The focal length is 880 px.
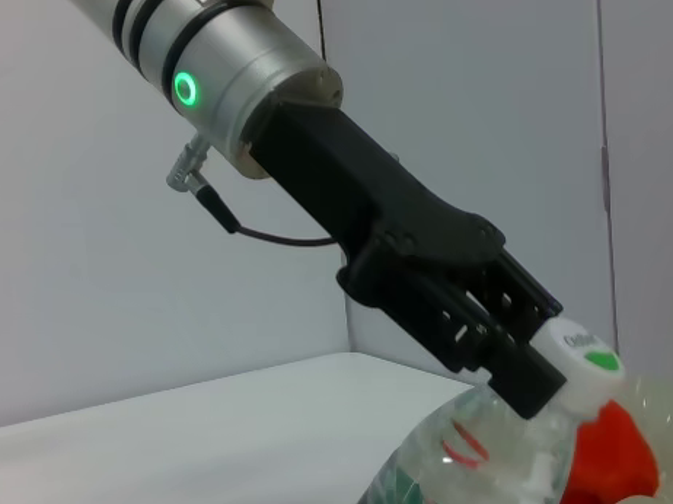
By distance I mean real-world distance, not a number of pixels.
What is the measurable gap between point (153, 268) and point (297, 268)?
0.531 ft

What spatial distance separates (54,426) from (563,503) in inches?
19.84

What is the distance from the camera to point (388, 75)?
872 mm

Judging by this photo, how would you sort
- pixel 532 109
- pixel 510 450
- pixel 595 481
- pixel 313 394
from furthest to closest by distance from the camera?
pixel 313 394
pixel 532 109
pixel 595 481
pixel 510 450

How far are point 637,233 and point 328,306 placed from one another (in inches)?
17.34

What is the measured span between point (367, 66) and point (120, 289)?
0.336 metres

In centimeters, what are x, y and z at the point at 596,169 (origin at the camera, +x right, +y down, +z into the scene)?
(19.2, -6.1, 64.8)

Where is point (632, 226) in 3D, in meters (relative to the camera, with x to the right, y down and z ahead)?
(0.210, -0.018, 0.623)

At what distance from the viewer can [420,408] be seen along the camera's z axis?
0.755 metres

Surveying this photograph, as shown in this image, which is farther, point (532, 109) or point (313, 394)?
point (313, 394)

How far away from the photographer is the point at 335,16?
944mm

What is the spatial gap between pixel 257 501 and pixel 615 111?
1.203 ft

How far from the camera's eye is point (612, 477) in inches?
18.69

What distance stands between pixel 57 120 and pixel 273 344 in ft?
1.051

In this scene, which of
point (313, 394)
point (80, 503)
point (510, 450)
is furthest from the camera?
point (313, 394)

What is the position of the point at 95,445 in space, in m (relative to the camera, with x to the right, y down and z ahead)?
(-0.200, 0.161, 0.743)

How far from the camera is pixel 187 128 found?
0.904 m

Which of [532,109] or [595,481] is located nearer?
[595,481]

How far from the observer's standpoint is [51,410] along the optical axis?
856 mm

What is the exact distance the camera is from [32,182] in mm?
839

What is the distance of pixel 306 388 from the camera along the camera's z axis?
2.810 feet

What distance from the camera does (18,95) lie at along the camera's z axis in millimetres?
827

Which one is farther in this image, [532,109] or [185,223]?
[185,223]
